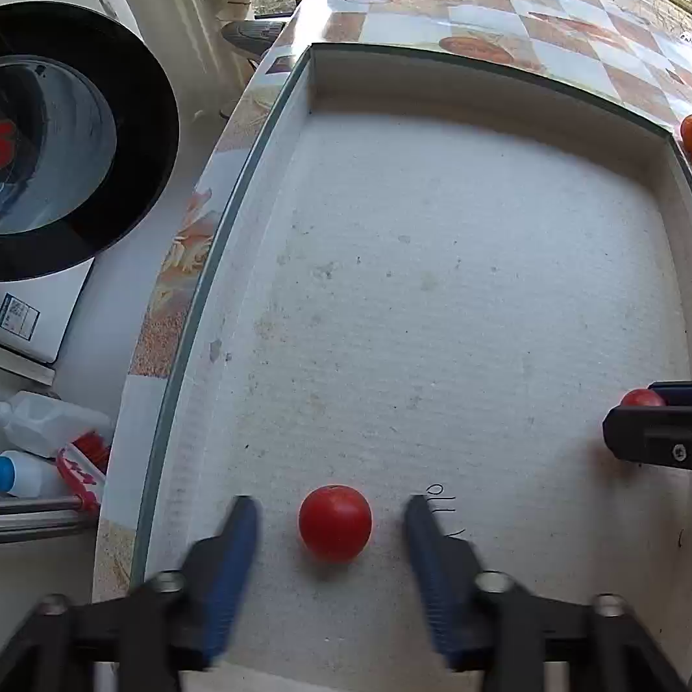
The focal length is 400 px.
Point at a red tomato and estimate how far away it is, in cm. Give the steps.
Location: (335, 522)
Edges: (298, 524), (372, 524)
Apparent size = 372 - 298 = 74 px
Physical size ≈ 2.2 cm
Distance from the camera = focal length × physical size / apparent size = 400 × 2.2 / 74 = 11.9 cm
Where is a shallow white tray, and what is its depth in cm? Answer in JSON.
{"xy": [457, 99], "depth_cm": 16.5}
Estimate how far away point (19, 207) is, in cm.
49.2
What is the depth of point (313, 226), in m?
0.157
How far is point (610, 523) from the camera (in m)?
0.120
